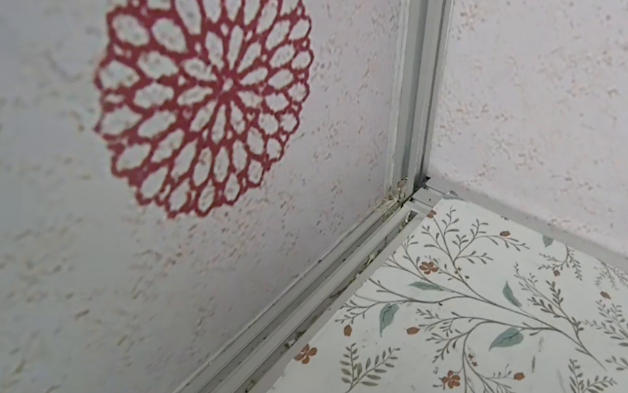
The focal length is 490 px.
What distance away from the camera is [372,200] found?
21.77 inches

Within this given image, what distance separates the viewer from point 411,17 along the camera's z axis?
467 millimetres

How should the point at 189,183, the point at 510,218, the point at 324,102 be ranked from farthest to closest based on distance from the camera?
the point at 510,218 → the point at 324,102 → the point at 189,183

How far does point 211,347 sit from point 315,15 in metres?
0.258

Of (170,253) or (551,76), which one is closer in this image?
(170,253)

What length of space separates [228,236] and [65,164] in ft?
0.446

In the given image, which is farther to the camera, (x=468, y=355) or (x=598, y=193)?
(x=598, y=193)

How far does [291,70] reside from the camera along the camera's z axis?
376 mm

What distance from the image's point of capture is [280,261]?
0.454 meters

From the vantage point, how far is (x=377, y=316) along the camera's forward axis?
38.8 centimetres

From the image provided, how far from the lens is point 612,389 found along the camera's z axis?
32.4cm

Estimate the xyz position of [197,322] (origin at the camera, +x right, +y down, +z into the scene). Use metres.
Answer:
(-0.084, 0.089, 0.396)

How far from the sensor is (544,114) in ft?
1.481

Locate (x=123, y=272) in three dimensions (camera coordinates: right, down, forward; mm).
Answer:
(-111, 43, 326)

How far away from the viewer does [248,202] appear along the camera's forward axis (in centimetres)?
39.2

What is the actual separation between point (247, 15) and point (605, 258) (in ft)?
1.230

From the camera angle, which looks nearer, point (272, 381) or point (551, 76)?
point (272, 381)

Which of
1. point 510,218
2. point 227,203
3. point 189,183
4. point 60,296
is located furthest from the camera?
point 510,218

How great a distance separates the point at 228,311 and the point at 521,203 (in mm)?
315

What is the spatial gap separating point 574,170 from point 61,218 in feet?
1.389

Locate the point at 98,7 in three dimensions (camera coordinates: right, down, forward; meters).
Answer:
(-0.098, -0.083, 0.255)

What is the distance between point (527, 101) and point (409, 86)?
12.1cm

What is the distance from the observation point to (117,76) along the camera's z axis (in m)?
0.276
